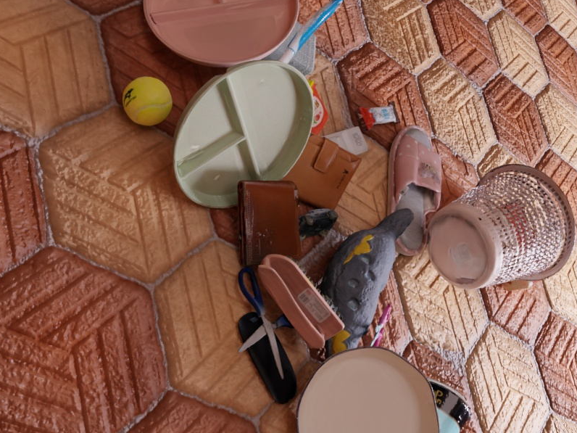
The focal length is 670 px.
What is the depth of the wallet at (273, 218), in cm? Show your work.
Endpoints: (257, 180), (257, 265)
True size ~ 12.4 cm
Size in the image = 265 - 180 = 85 px
Depth = focal length * true size / size in the image = 670 * 12.4 / 85 = 97.7 cm
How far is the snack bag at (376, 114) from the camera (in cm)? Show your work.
Endpoints: (359, 120), (396, 110)
True size ~ 7.1 cm
Size in the image = sqrt((396 - 359)**2 + (120 - 110)**2) = 38 px
Depth = focal length * true size / size in the image = 670 * 7.1 / 38 = 125.2 cm
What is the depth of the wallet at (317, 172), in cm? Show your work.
Endpoints: (338, 145), (304, 202)
True size ~ 10.5 cm
Size in the image = sqrt((338 - 304)**2 + (202 - 145)**2) = 66 px
Depth = focal length * true size / size in the image = 670 * 10.5 / 66 = 106.6 cm
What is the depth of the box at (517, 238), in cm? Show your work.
Endpoints: (521, 195), (521, 282)
True size ~ 17.4 cm
Size in the image = 282 - 195 = 87 px
Depth = focal length * true size / size in the image = 670 * 17.4 / 87 = 134.0 cm
